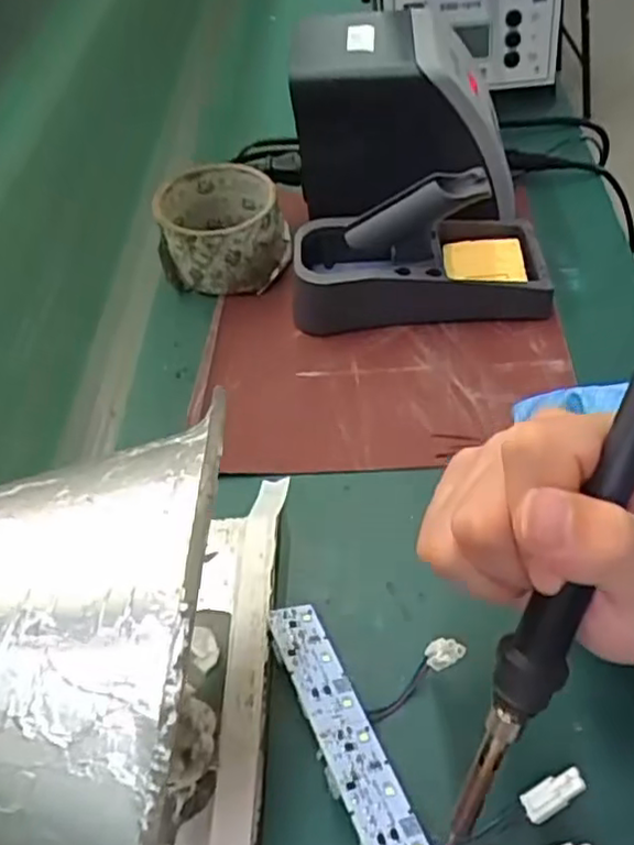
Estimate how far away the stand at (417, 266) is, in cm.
46.5
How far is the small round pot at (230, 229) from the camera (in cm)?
50.4
